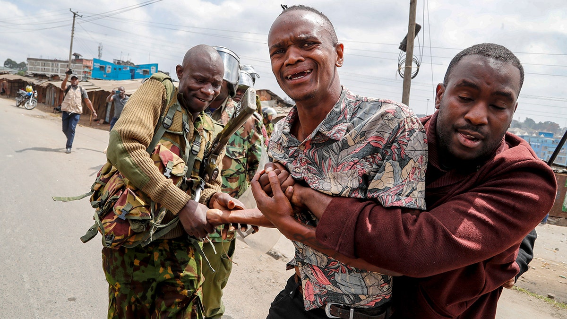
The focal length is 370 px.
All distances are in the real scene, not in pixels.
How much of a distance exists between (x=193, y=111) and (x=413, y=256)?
1739mm

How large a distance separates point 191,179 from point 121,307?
2.79ft

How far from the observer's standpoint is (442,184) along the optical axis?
1.27m

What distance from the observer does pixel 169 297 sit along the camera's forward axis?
87.5 inches

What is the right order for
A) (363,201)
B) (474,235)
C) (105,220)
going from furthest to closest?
(105,220) → (363,201) → (474,235)

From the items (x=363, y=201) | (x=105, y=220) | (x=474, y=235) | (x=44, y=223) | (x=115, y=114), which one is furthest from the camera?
(x=115, y=114)

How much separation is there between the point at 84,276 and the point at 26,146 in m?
7.33

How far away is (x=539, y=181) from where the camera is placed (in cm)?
110

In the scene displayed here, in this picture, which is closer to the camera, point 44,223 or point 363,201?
point 363,201

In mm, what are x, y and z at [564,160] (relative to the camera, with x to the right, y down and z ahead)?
(6860, 35, 9094)

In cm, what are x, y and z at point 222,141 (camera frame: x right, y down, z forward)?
(-40, -12, 243)

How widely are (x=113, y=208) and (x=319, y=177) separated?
129 cm

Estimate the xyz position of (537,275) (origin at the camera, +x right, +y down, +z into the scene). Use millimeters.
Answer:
(3679, 1677, 5395)

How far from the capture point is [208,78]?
93.0 inches

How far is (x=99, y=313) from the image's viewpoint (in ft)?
10.3

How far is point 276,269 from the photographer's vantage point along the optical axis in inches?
174

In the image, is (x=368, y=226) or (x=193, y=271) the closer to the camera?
(x=368, y=226)

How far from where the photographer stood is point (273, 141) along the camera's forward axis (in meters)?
1.68

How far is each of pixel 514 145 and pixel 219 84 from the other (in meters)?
1.75

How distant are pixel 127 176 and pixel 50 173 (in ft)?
20.7

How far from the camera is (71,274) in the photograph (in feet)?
12.1

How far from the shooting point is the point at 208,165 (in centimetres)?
251
